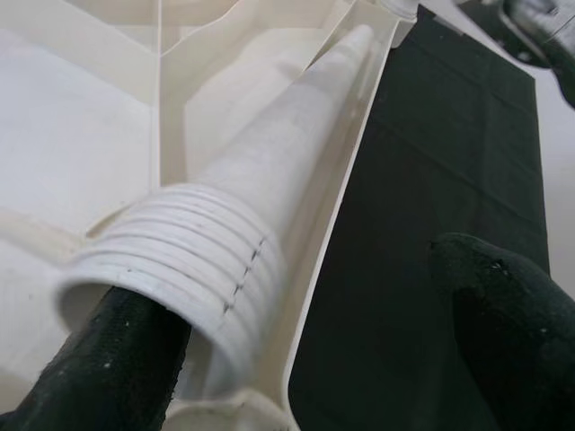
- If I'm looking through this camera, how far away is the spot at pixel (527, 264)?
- 74 mm
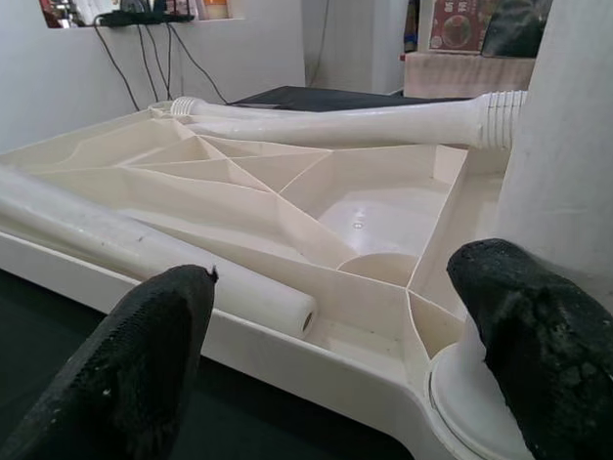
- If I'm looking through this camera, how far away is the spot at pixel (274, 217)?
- 223 mm
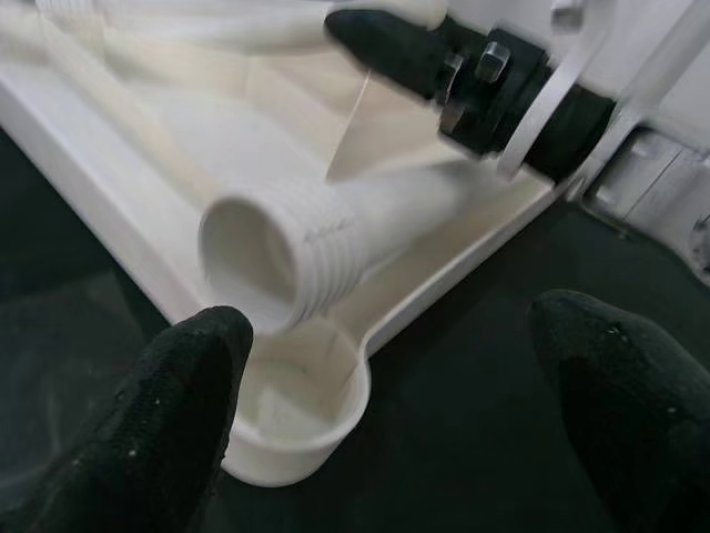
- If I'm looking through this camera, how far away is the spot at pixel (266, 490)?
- 165 mm
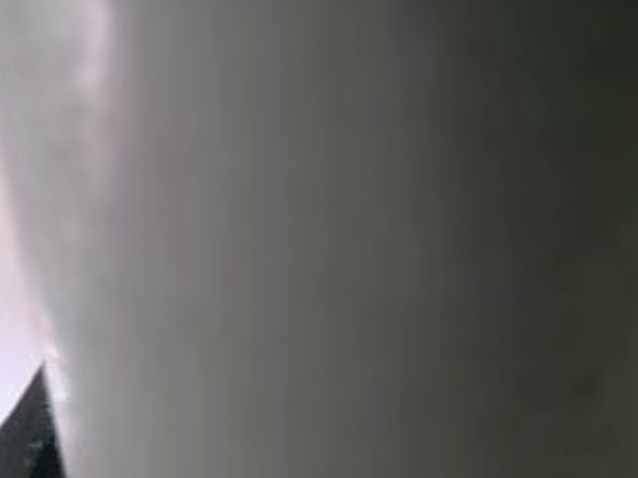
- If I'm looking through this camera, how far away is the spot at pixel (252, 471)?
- 54 mm
